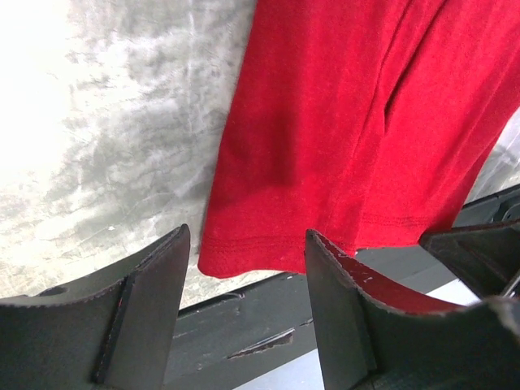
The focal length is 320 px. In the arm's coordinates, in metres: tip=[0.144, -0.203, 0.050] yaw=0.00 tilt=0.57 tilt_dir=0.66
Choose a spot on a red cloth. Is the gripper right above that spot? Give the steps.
Red cloth: pixel (372, 106)
Spot straight below the gripper: (220, 199)
Offset right in the picture ≈ 0.095 m
Offset up in the picture ≈ 0.043 m
Picture right, in the arm's axes = (cos(yaw), sin(yaw)) = (cos(0.00), sin(0.00)) = (1.000, 0.000)
Picture up, in the arm's axes = (-sin(yaw), cos(yaw)) = (0.000, 1.000)
Move = offset right × picture right + offset up × picture up = 0.095 × (1.000, 0.000) + 0.043 × (0.000, 1.000) = (0.095, 0.043) m
New position = tip + move = (0.144, -0.203) + (0.095, 0.043) = (0.239, -0.160) m
Distance to move = √(0.095² + 0.043²) = 0.104 m
Lined up (within 0.02 m)? 0.104 ≥ 0.02, so no
